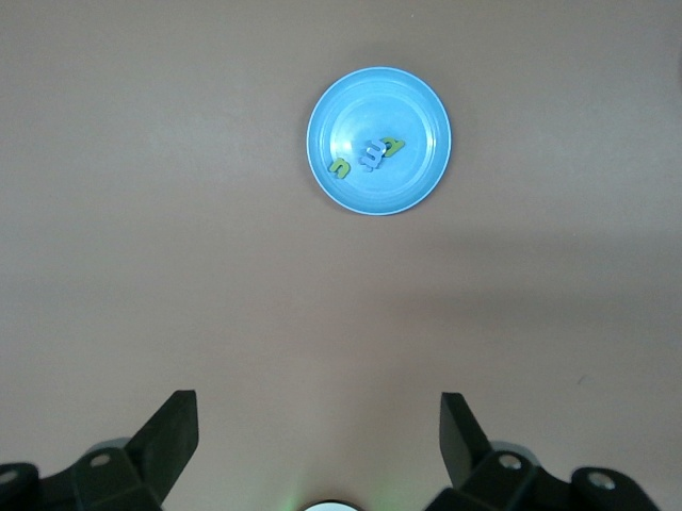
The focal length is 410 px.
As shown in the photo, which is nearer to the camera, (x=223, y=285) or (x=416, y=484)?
(x=223, y=285)

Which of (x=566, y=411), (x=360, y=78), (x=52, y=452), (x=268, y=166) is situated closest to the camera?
(x=360, y=78)

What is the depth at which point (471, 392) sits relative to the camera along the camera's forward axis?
0.660 meters

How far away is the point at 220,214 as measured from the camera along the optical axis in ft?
2.046

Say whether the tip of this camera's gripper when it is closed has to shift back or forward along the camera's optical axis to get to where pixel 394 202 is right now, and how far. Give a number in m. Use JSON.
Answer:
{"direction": "forward", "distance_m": 0.433}

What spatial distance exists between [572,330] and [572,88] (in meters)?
0.355

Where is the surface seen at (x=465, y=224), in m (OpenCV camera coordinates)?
(0.178, -0.053, 0.610)

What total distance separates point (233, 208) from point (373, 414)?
0.398m

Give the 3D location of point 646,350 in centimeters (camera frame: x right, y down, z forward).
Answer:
(46.9, 14.1, 63.5)

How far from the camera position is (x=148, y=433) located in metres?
0.119

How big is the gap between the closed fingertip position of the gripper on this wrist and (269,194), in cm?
48.9

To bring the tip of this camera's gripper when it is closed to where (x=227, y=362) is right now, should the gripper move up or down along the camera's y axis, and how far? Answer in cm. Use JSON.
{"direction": "down", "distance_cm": 10.4}

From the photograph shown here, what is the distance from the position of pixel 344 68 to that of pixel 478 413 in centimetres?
56.9

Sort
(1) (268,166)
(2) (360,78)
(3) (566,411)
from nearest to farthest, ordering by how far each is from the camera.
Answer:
(2) (360,78) < (1) (268,166) < (3) (566,411)

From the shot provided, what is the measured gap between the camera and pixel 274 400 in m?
0.677

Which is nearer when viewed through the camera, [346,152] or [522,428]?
[346,152]

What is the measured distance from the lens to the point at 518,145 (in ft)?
1.923

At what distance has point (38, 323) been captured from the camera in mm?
669

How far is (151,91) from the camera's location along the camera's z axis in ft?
1.948

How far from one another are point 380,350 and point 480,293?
177 millimetres

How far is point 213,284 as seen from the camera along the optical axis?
644 mm

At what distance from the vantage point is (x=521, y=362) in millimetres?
647

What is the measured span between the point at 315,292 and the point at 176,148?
29.8cm

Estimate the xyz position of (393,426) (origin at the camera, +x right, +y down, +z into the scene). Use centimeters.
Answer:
(8.1, 27.4, 67.7)

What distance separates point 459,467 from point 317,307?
0.526m

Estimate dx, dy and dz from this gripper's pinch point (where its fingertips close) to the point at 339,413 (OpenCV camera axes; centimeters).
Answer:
(0.2, 19.0, 51.3)
